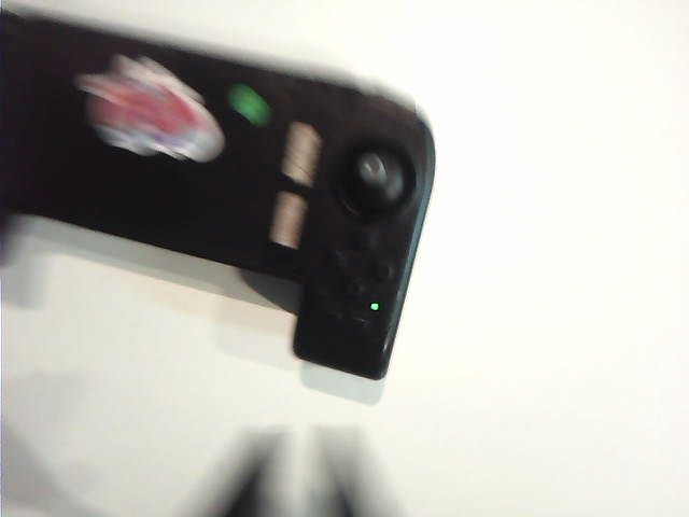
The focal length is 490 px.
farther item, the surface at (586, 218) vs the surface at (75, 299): the surface at (75, 299)
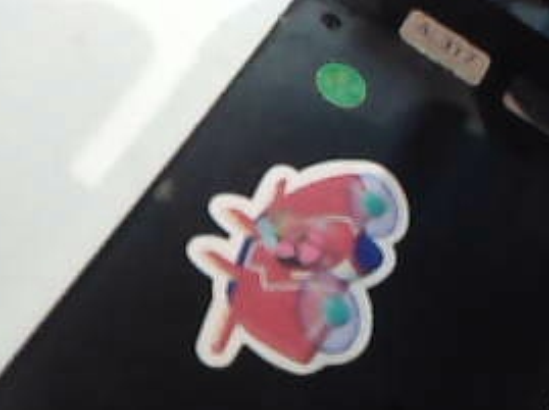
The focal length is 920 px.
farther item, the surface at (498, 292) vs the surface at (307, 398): the surface at (498, 292)
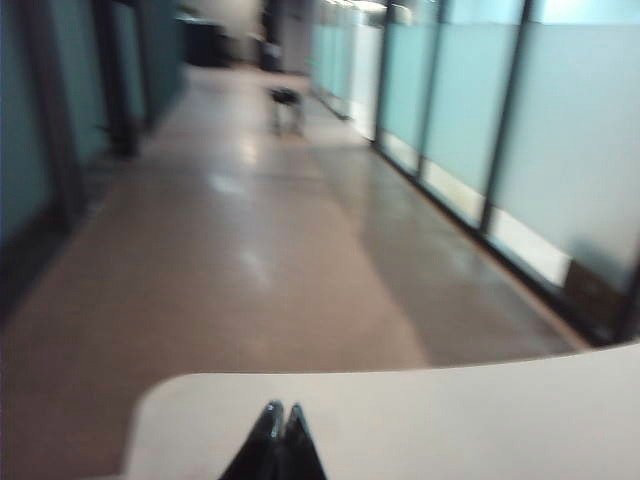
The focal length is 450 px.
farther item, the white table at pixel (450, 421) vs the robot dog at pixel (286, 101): the robot dog
